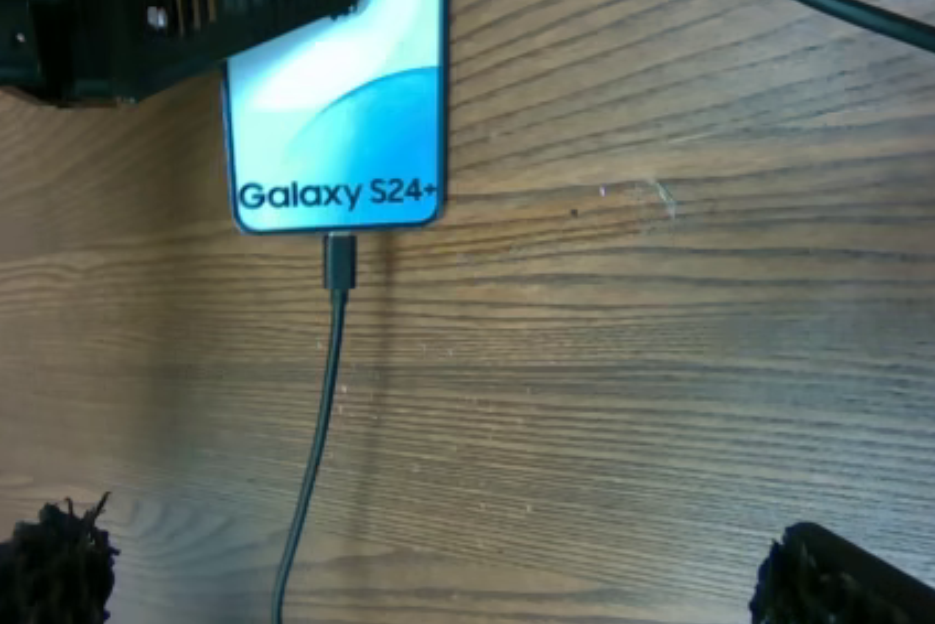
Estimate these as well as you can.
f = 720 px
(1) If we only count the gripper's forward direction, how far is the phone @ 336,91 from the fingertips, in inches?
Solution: Approx. 7.5 inches.
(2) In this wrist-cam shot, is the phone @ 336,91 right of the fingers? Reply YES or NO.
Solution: NO.
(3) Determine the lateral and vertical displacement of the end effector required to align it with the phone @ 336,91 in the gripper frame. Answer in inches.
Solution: Left: 1.7 inches, up: 1.2 inches.
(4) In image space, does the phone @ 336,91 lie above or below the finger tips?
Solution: Above.
